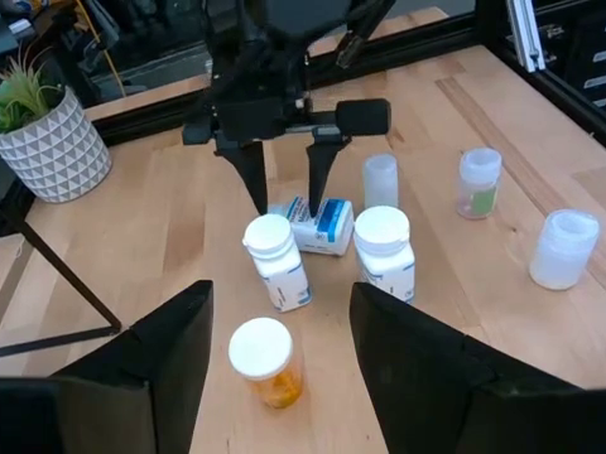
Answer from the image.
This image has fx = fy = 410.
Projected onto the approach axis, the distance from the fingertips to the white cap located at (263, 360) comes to 13.7cm.
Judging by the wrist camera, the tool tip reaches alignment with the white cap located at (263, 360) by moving down.
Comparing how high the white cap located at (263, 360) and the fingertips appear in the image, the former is lower.
